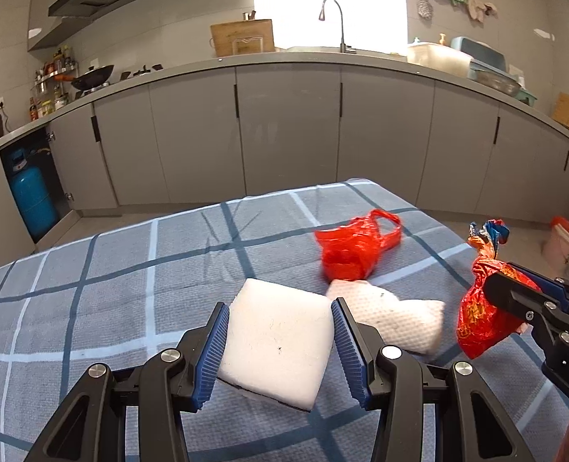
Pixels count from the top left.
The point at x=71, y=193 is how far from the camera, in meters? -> 1.257
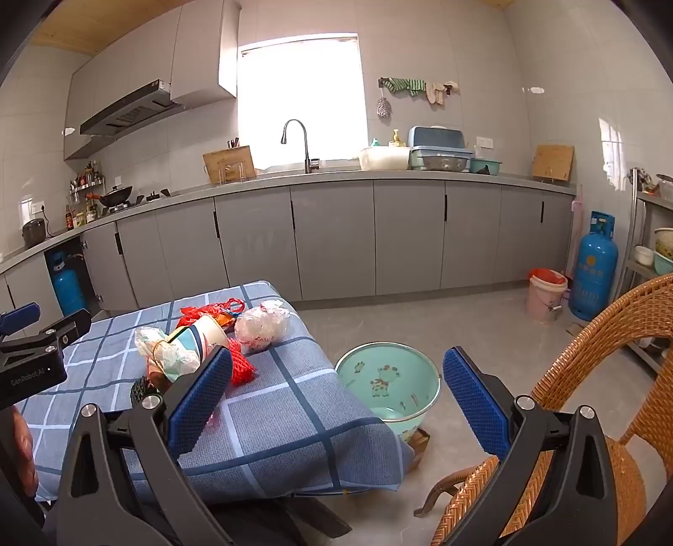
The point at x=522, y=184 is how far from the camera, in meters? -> 1.250
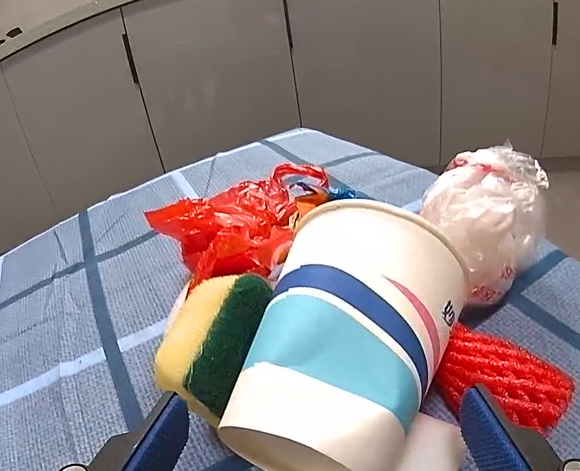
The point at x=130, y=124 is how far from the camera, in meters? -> 1.086
